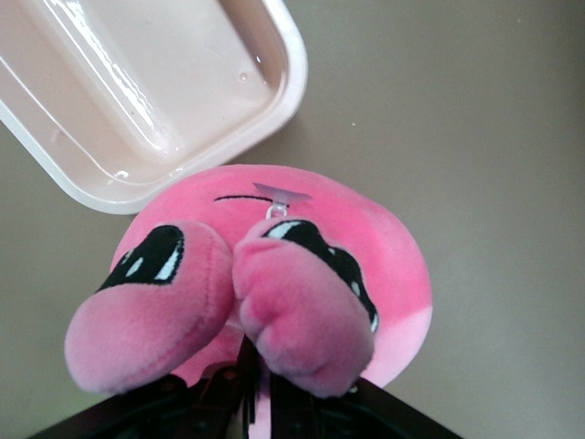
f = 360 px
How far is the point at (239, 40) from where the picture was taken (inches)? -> The camera is 15.8 in from the point at (239, 40).
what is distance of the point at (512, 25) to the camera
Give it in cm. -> About 41.0 cm from the camera.
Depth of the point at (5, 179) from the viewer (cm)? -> Around 43.8 cm.
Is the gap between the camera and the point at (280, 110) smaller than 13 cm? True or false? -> false
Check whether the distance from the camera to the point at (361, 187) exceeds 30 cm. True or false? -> true
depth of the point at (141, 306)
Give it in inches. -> About 3.8 in.
